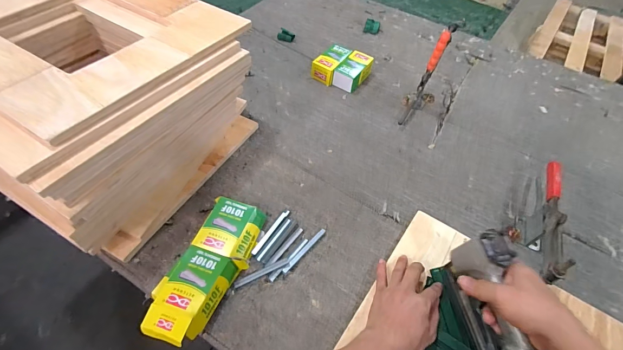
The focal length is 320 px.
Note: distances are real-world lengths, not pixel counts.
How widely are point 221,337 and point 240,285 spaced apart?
0.277 feet

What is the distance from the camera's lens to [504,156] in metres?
0.77

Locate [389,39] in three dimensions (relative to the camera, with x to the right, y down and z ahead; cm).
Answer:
(25.9, -45.3, 105.6)

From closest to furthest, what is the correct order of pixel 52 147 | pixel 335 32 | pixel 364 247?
pixel 52 147 → pixel 364 247 → pixel 335 32

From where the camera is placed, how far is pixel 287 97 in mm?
843

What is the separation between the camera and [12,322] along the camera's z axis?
96.5 centimetres

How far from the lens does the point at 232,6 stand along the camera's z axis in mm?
2180

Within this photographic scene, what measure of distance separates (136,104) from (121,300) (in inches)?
31.77

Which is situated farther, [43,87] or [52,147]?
[43,87]

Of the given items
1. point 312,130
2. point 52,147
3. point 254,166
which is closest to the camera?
point 52,147

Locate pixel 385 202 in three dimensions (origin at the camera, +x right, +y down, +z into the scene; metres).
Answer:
(0.156, 0.058, 0.662)

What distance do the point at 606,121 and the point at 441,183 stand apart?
0.57 m

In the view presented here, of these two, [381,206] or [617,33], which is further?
[617,33]

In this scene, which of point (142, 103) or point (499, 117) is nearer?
point (142, 103)

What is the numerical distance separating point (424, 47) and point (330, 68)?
37.4 centimetres

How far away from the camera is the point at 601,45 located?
1.96m

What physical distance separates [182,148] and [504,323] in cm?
59.6

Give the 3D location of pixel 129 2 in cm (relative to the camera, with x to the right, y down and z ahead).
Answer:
(-35.7, -33.7, 62.0)

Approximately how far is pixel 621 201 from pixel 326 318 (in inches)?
28.25

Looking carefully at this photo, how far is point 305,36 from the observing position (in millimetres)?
1025

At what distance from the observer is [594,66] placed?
1.83 m

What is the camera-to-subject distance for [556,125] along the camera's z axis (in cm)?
85.5

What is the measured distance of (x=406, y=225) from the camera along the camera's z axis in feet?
2.10
